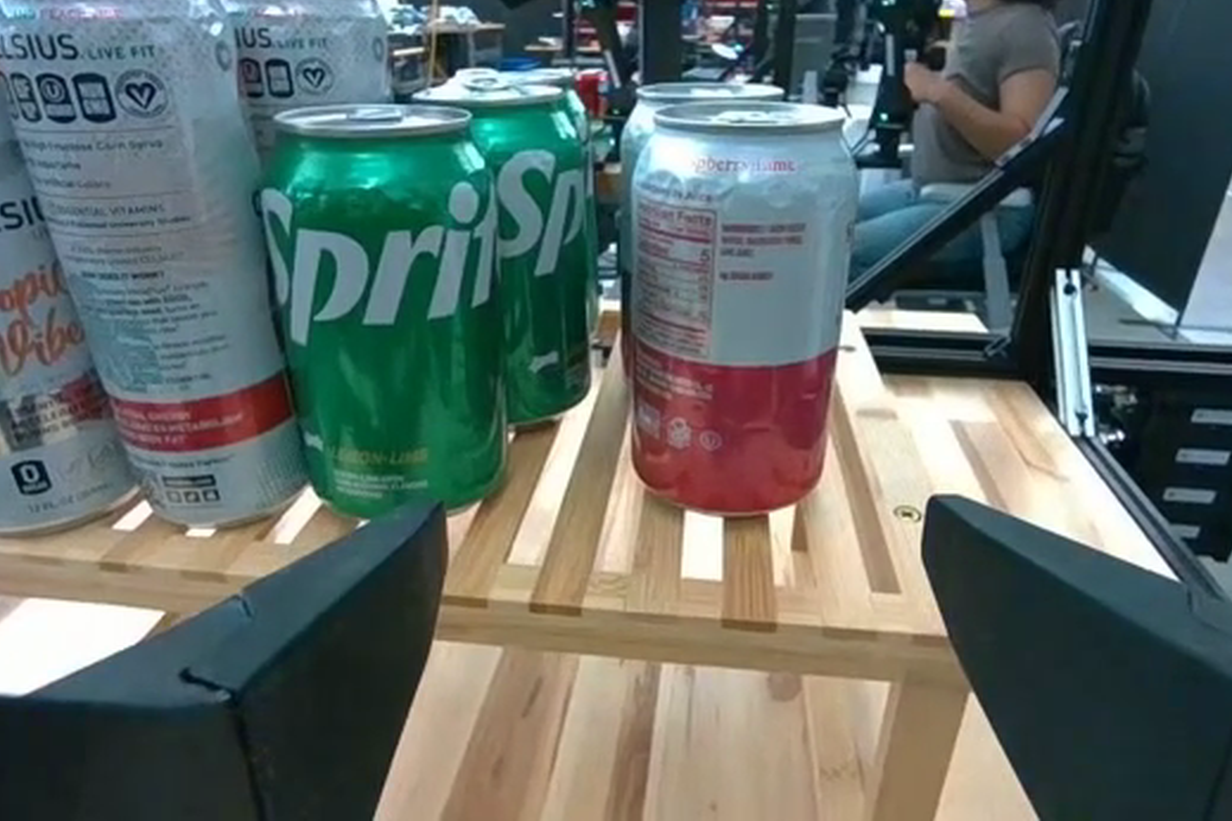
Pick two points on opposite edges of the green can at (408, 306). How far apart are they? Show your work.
True size: about 6.1 cm
Opposite edges: (281, 317), (496, 299)
Apparent size = sqrt((496 - 281)^2 + (317 - 299)^2) = 216 px
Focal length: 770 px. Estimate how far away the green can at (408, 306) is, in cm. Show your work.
Depth = focal length * true size / apparent size = 770 * 6.1 / 216 = 21.7 cm
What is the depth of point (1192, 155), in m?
3.222
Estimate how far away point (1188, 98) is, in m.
3.205
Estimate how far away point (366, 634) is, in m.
0.080
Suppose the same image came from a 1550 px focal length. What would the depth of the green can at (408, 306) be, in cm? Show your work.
Depth = focal length * true size / apparent size = 1550 * 6.1 / 216 = 43.8 cm
